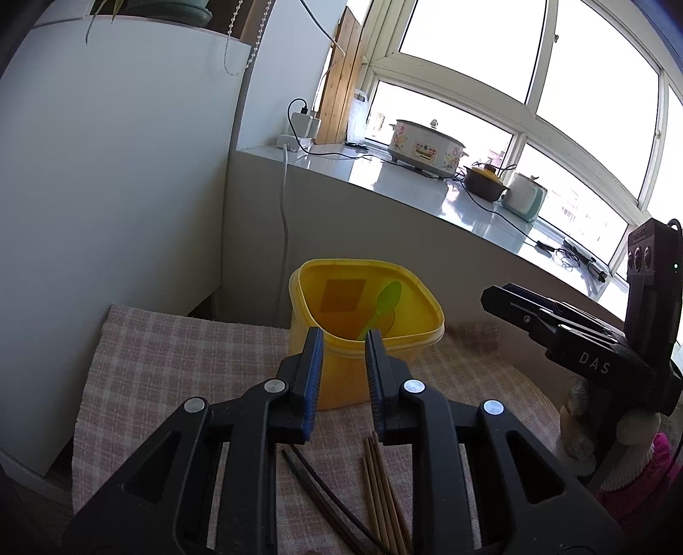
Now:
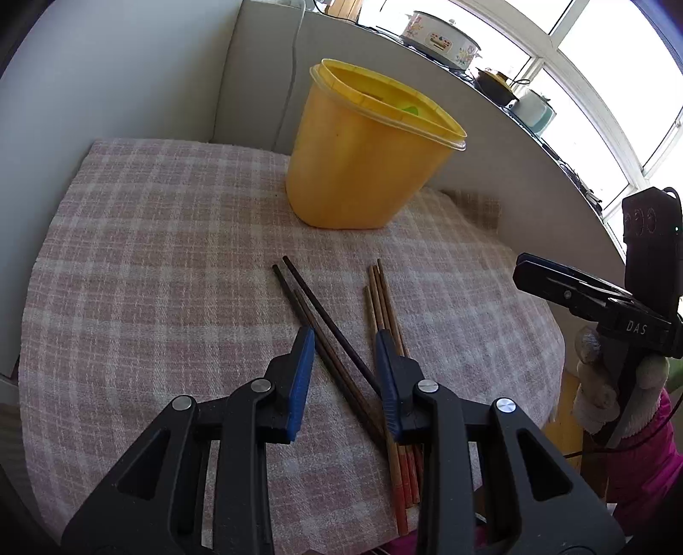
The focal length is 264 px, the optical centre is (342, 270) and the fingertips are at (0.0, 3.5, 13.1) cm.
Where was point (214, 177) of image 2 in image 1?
[223, 364]
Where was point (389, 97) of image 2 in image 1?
[371, 276]
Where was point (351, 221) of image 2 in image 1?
[348, 398]
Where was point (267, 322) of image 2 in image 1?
[280, 494]
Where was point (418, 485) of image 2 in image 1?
out of view
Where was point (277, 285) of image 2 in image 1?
[286, 465]
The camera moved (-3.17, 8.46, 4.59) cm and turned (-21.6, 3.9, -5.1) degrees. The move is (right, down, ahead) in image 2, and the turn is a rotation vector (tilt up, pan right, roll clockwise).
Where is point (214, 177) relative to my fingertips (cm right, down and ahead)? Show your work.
Same point in image 1: (223, 364)
Lens distortion: too large to triangulate
Depth by eye ≈ 23.1 cm
Right of the camera ≈ -12.9 cm
Down from the camera ≈ -9.3 cm
From the fingertips = (right, down, depth) − fingertips = (-12.9, -9.3, 23.1) − (0.0, 3.5, 13.1) = (-12.9, -12.8, 10.0) cm
Would closing now pinch that exact spot? no
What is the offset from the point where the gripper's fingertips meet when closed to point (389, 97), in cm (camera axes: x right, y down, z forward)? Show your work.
Same point in image 1: (371, 276)
Lens distortion: too large to triangulate
Depth by eye ≈ 23.4 cm
Right of the camera ≈ 5.0 cm
Down from the camera ≈ -18.5 cm
From the fingertips = (right, down, depth) − fingertips = (5.0, -18.5, 23.4) − (0.0, 3.5, 13.1) = (5.0, -22.0, 10.3) cm
Would closing now pinch that exact spot? no
